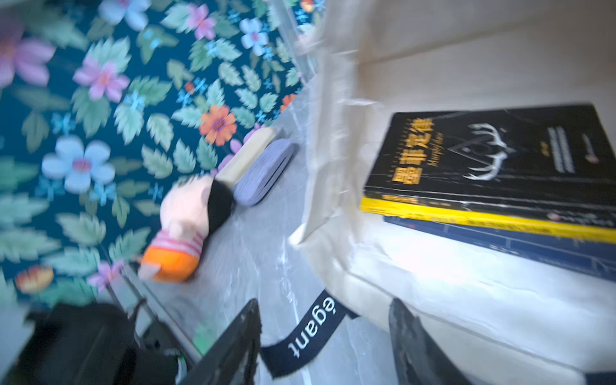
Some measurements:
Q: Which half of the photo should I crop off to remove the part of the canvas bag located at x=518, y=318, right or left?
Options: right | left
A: right
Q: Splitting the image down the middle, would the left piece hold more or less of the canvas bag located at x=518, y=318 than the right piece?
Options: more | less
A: less
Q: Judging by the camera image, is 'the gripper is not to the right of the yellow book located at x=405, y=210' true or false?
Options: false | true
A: true
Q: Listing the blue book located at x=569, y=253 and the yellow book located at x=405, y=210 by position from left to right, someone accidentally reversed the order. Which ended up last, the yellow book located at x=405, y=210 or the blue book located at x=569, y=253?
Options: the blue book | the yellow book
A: the yellow book
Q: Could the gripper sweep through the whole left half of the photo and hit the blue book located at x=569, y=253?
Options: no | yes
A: no
